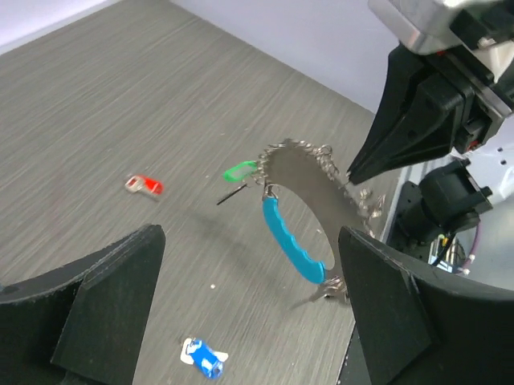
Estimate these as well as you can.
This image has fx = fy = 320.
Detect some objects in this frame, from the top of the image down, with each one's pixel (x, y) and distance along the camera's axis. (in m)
1. red plastic clip: [137, 183], 0.450 m
2. blue plastic clip: [313, 271], 0.326 m
3. blue plastic clip: [204, 358], 0.352 m

